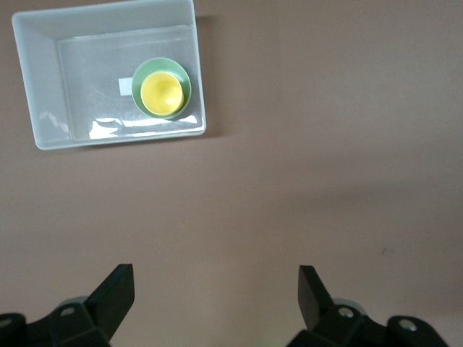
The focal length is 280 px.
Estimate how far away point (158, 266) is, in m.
0.643
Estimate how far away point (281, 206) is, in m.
0.623
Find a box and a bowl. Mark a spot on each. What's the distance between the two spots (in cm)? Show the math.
Box: pixel (35, 87), depth ≈ 51.9 cm
Bowl: pixel (161, 63), depth ≈ 56.2 cm
Difference across the image ≈ 23.3 cm
Depth difference = 56.2 − 51.9 = 4.3 cm
Straight-line distance = √(difference across the image² + depth difference²) = √(23.3² + 4.3²) = 23.7 cm
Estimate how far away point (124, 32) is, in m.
0.578
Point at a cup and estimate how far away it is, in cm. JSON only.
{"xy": [161, 94], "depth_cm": 52.7}
